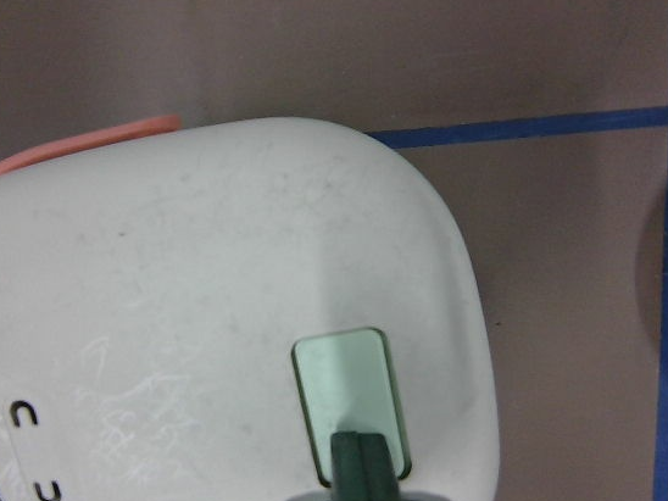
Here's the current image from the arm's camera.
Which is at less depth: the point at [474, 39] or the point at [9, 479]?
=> the point at [9, 479]
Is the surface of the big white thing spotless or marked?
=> It is marked, with scuffs and pale scratches on it.
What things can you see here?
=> White rounded object, pale green rectangle, blue lines, reddish strip, dark gripper tip
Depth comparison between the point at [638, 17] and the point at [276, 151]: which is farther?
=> the point at [638, 17]
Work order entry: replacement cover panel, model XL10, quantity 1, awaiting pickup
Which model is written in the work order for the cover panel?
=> XL10
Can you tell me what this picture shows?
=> A close view of a scuffed white object with rounded corners on a brownish surface with blue lines, with a dark gripper tip over a pale green rectangular piece set into it.
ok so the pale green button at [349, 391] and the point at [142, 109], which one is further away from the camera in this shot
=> the point at [142, 109]
